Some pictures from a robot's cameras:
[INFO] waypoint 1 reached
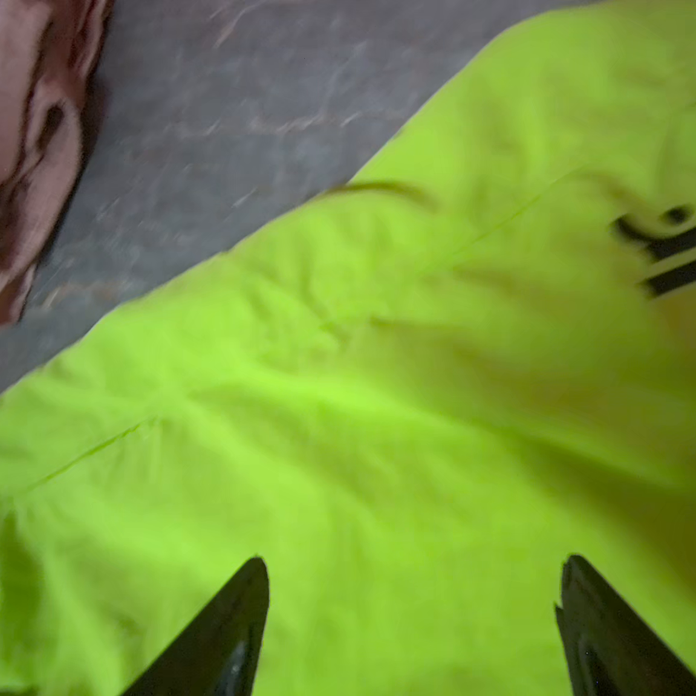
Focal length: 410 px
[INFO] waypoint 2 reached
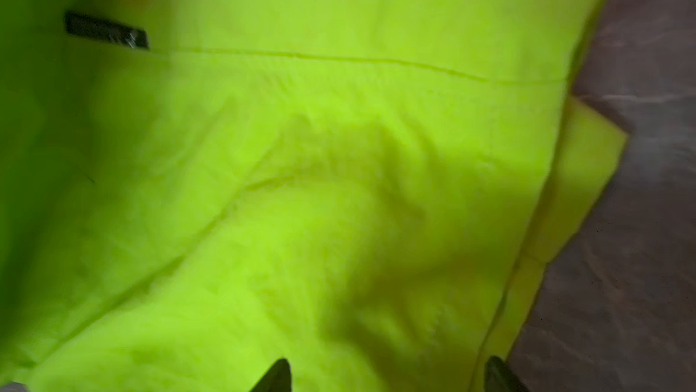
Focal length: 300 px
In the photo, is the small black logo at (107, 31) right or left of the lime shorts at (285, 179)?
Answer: Left
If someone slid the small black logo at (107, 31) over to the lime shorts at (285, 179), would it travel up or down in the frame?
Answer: Down
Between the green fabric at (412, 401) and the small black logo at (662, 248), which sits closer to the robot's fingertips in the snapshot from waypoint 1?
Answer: The green fabric
